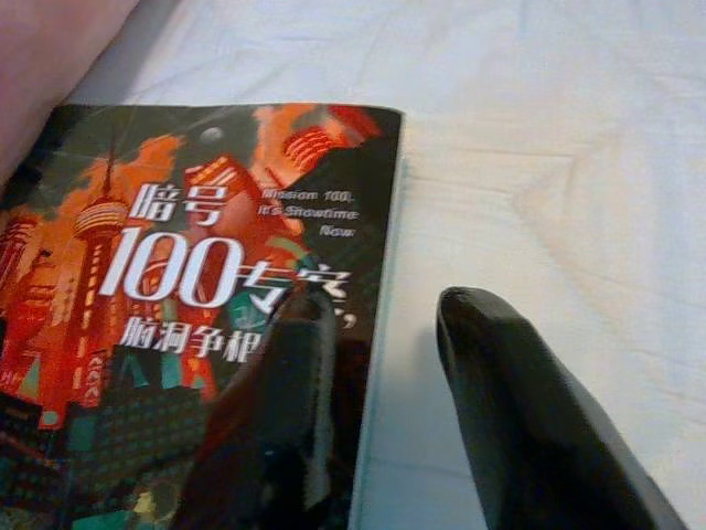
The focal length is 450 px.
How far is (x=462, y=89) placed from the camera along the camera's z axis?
191 mm

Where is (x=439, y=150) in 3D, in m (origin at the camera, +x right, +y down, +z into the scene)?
(0.033, -0.042, 0.172)

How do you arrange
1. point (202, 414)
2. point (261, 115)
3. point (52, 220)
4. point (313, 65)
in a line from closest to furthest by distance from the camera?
point (202, 414) < point (52, 220) < point (261, 115) < point (313, 65)

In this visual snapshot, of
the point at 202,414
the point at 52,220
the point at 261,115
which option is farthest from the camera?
the point at 261,115

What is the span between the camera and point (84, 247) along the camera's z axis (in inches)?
5.42

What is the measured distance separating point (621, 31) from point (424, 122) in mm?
108

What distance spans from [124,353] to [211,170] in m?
0.065

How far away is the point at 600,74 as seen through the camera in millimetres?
194

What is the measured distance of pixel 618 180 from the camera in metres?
0.166

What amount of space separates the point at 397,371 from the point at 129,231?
91 mm

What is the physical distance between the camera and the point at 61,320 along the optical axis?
129mm

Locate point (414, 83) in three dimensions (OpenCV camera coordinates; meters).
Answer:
(0.026, -0.076, 0.193)

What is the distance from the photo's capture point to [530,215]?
159 mm

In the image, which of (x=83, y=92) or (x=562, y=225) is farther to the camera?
(x=83, y=92)

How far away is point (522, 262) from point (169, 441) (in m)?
0.117

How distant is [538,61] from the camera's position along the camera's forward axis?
0.654ft

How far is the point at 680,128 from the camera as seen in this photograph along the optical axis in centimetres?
17.8

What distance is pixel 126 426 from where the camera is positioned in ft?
0.387

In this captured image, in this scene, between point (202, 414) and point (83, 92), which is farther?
point (83, 92)

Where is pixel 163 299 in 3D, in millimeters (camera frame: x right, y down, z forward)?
(-56, 11, 134)

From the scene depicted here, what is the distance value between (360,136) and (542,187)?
0.069 meters

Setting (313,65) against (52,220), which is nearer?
(52,220)

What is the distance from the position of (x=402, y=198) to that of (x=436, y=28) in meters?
0.106
